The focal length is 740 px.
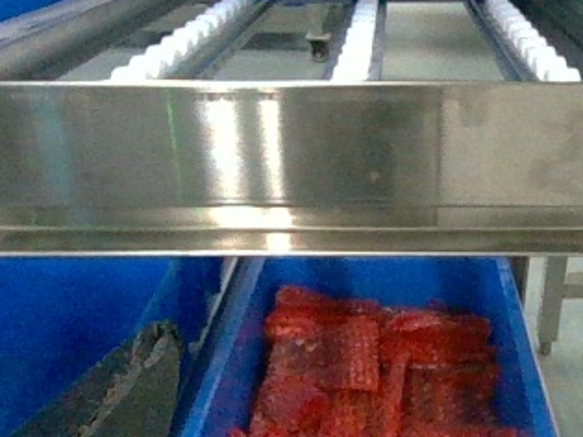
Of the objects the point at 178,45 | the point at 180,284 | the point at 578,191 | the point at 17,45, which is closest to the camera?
the point at 578,191

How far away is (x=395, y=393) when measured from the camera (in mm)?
862

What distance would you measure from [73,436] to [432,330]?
2.921 feet

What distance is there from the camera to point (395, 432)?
0.806m

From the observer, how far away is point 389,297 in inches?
40.90

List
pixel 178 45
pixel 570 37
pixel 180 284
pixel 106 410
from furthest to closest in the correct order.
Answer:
pixel 180 284, pixel 570 37, pixel 178 45, pixel 106 410

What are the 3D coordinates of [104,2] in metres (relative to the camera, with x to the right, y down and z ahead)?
(-0.158, -0.185, 0.660)

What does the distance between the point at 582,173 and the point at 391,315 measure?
25.24 inches

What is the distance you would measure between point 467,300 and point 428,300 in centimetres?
5.5

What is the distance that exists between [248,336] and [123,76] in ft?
1.591

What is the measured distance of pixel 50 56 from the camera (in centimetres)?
56.9

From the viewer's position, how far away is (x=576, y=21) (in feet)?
2.277

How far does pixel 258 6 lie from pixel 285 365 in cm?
43.1

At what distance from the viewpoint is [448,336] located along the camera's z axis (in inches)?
36.94

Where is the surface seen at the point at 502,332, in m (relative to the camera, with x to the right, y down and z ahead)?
(0.260, 0.142, 0.899)

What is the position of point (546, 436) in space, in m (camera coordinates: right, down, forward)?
(0.237, 0.203, 0.673)

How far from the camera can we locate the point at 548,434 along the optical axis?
26.55 inches

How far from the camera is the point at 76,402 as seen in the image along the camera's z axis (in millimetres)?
87

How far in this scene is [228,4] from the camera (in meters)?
0.794

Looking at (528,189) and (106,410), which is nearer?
(106,410)

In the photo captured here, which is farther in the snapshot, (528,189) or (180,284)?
(180,284)

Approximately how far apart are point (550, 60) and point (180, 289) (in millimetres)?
671
